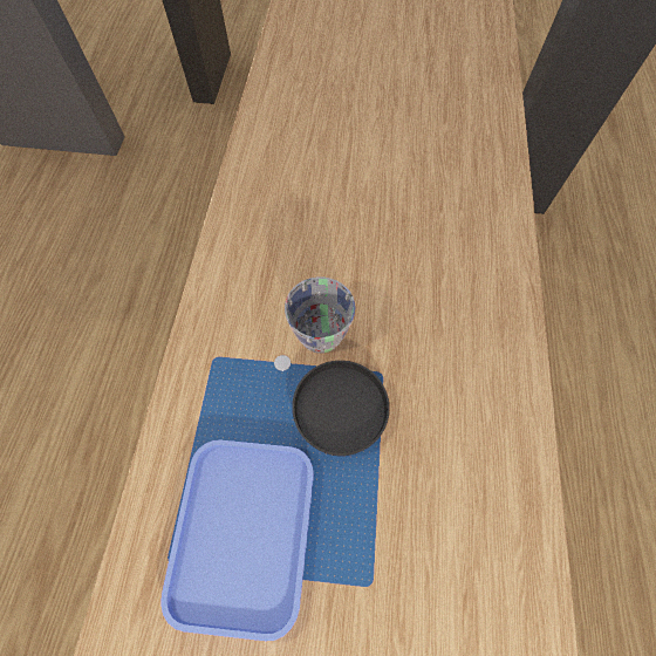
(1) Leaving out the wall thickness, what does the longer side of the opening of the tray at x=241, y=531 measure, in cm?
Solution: ~20.4 cm.
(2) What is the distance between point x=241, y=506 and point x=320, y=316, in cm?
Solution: ~29.6 cm.
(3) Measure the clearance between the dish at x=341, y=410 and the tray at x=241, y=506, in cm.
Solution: ~1.3 cm.
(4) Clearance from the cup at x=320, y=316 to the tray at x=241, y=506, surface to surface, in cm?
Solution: ~14.0 cm.
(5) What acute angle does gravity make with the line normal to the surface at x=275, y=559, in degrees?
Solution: ~0°.
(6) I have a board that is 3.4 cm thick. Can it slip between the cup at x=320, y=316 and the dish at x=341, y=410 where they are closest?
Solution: No.
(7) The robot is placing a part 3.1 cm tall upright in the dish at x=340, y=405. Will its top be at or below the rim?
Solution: No.
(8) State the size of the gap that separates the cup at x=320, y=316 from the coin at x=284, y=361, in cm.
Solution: ~2.9 cm.
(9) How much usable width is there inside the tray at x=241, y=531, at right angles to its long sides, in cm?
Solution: ~14.9 cm.
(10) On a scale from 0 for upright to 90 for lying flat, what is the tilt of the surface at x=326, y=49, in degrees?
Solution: ~90°.
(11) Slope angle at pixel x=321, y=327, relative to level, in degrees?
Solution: ~0°.
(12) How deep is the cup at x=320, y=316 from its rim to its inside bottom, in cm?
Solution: ~8.4 cm.
